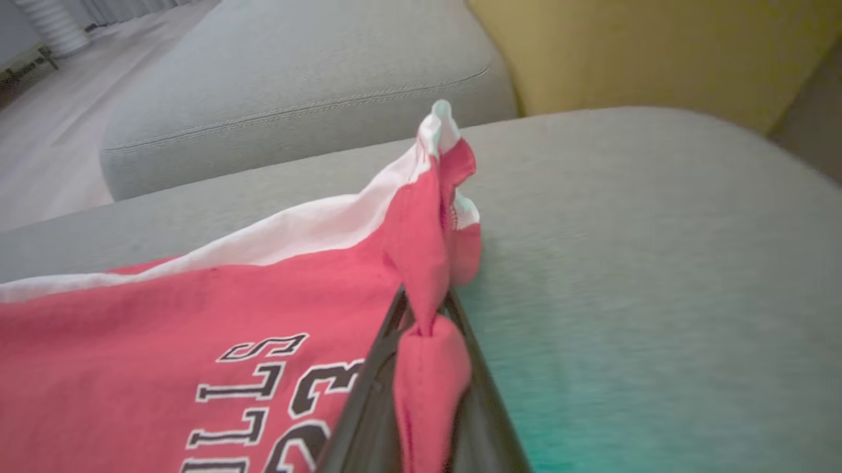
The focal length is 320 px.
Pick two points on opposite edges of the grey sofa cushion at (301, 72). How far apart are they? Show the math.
True size: about 50.2 cm
Opposite edges: (114, 112), (485, 34)
Apparent size = sqrt((485 - 114)^2 + (112 - 34)^2) = 379 px
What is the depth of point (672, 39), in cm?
28.0
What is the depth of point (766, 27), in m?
0.271
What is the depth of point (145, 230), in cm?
20.0
